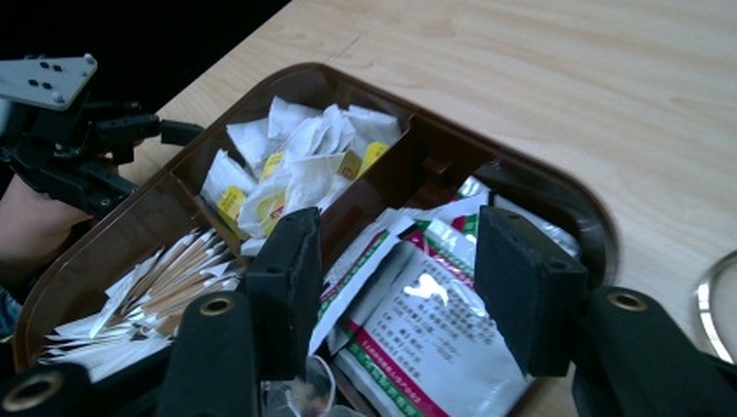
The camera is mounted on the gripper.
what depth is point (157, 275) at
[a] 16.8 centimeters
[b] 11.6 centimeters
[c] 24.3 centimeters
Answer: c
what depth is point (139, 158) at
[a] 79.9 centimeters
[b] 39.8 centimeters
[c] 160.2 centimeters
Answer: b
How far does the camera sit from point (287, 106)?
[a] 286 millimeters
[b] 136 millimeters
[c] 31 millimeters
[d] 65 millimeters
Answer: a
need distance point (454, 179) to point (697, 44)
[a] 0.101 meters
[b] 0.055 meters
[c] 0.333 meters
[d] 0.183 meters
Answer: d
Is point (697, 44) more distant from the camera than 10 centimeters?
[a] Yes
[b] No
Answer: a
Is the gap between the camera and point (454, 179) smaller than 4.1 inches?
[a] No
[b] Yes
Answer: a
